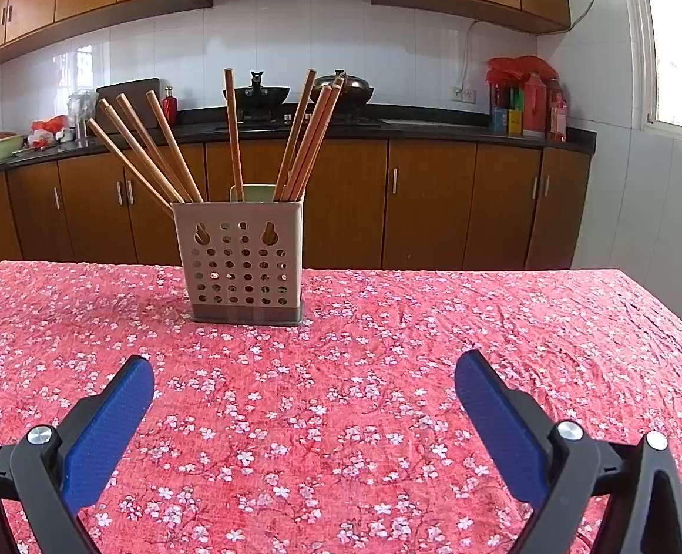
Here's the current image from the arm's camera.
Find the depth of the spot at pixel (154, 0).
3.9 ft
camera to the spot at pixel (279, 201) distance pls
1.1 ft
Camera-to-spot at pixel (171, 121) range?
5.4 ft
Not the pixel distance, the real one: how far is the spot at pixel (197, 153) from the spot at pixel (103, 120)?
2.9 ft
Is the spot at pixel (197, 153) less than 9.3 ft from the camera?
yes
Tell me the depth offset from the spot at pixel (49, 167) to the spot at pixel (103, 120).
1.2 ft
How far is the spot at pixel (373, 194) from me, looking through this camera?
4.9 ft
